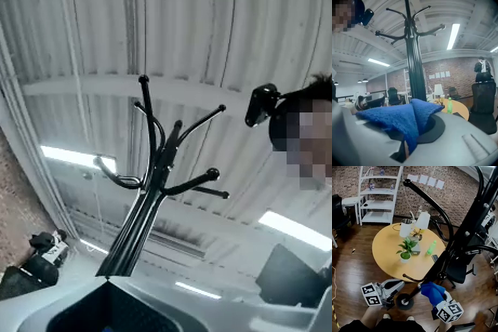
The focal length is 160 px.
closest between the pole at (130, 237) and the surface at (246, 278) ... the pole at (130, 237)
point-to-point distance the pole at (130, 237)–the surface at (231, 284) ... 4.57 meters
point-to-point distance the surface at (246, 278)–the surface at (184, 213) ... 2.90 meters
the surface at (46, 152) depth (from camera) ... 1.87 meters
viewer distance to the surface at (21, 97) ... 1.62 meters
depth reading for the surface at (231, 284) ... 3.48 meters
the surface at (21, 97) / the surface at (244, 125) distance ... 2.79 meters
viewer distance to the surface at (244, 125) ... 1.83 meters
